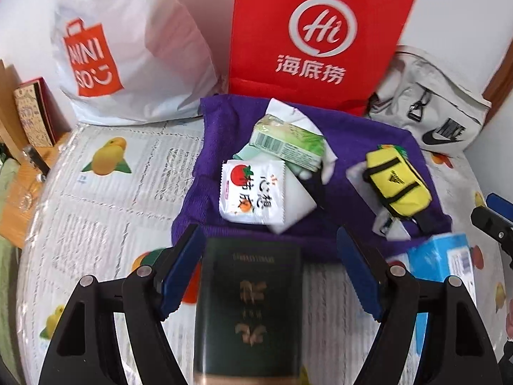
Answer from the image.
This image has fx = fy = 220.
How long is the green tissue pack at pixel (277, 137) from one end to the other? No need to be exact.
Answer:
3 inches
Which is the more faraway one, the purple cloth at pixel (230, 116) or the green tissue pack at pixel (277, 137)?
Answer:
the purple cloth
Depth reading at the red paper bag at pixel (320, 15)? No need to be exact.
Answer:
8 inches
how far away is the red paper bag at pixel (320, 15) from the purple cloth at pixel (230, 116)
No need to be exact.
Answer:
7 inches
